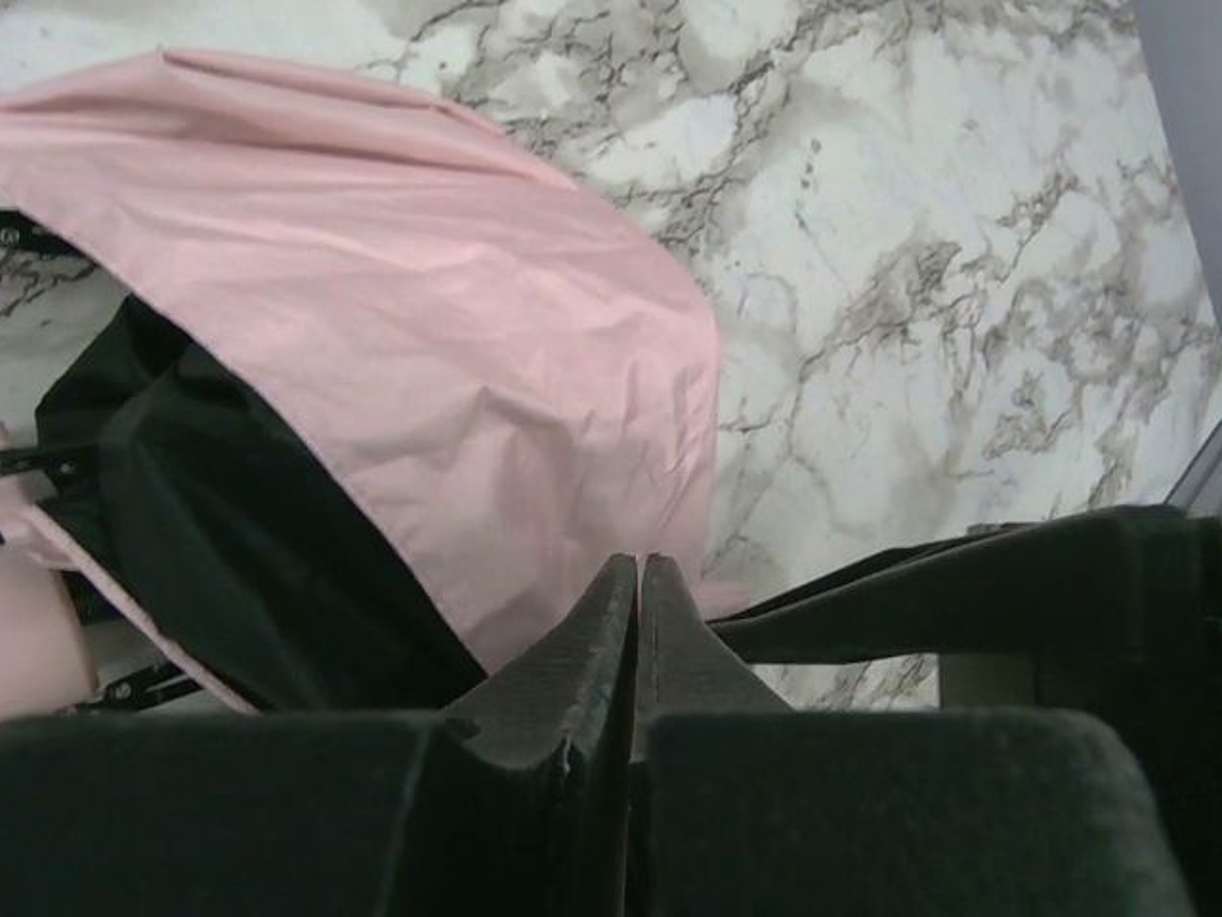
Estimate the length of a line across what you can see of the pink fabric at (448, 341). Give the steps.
Real span ≈ 14.6 cm
Opposite edges: (144, 55), (694, 571)
Span in the image = √((694 - 144)² + (571 - 55)²) = 754 px
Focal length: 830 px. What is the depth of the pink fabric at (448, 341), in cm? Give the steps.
Distance from the camera = focal length · real span / span in the image = 830 · 14.6 / 754 = 16.1 cm
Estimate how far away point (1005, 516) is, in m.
0.399
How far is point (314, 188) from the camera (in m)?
0.155
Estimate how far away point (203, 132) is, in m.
0.150
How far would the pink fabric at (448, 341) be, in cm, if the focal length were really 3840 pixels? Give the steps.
Distance from the camera = focal length · real span / span in the image = 3840 · 14.6 / 754 = 74.4 cm
